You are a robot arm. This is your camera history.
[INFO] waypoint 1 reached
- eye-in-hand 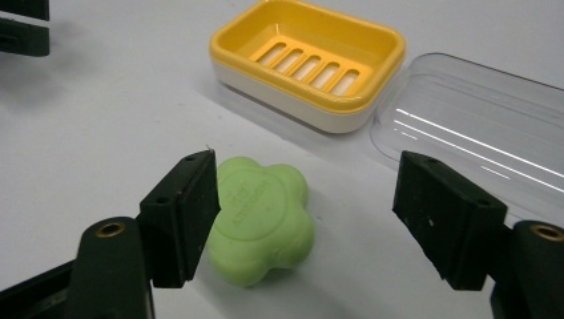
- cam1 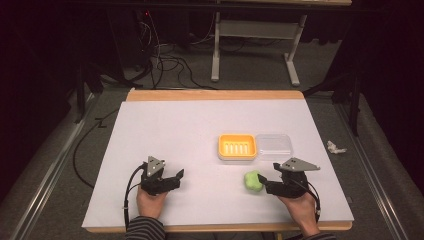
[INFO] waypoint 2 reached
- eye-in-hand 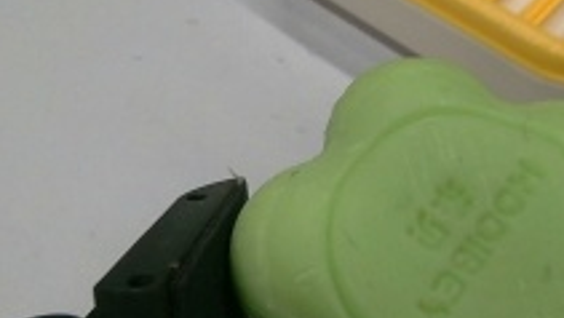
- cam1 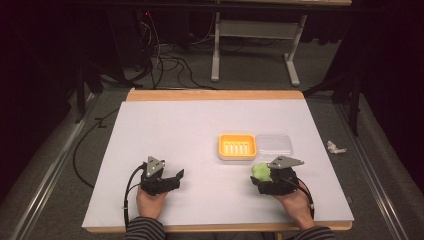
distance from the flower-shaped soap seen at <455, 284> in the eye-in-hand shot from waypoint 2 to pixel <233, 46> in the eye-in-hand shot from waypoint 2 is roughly 5.9 in
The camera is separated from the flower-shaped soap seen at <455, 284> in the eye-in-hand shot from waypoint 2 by 2.6 in.
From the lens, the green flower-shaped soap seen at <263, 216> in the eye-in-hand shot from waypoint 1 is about 5.2 in away.
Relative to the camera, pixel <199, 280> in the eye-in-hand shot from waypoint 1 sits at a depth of 6.0 in.
